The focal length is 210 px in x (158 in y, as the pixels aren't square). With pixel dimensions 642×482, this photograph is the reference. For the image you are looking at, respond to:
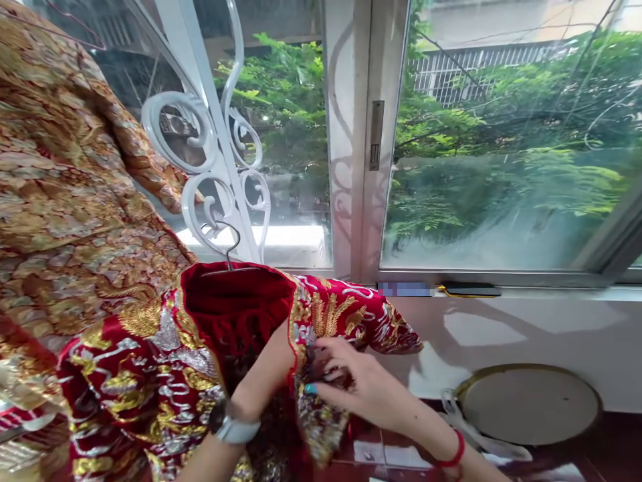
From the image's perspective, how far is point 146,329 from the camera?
10.25 inches

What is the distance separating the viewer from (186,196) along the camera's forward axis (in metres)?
0.212

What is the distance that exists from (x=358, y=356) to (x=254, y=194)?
0.356 m

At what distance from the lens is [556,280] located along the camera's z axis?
726mm

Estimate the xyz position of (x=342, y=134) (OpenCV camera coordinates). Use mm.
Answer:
(49, -328, 491)

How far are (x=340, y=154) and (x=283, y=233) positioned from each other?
2.456 ft

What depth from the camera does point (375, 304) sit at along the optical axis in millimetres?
366

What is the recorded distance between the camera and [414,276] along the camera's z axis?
749 millimetres

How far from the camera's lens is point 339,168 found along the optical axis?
54.2 centimetres

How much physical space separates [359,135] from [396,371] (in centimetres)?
130.1

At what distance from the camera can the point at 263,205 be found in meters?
0.404

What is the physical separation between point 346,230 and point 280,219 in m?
0.208

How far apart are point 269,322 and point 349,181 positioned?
0.463m

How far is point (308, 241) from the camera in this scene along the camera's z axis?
1176mm

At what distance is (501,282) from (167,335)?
0.937m

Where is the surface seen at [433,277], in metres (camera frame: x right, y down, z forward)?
(0.395, 0.172, 0.752)

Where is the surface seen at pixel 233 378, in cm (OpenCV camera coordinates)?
(-12.5, 26.0, 31.1)

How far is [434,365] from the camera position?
95.0cm
